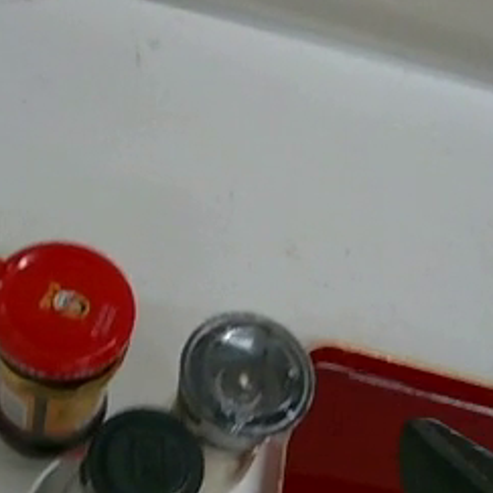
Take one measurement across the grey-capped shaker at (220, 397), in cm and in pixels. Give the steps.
Physical span ≈ 5.2 cm
Edge pixels: (181, 358), (264, 441)
Span in the image = √((264 − 181)² + (441 − 358)²) = 117 px
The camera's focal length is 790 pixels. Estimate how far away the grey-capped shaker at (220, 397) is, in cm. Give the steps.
Distance from the camera = focal length × physical span / span in the image = 790 × 5.2 / 117 = 35.1 cm
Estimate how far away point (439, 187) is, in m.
0.612
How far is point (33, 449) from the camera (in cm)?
43.4
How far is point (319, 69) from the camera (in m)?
0.635
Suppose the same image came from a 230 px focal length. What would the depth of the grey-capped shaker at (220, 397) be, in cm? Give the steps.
Distance from the camera = focal length × physical span / span in the image = 230 × 5.2 / 117 = 10.2 cm
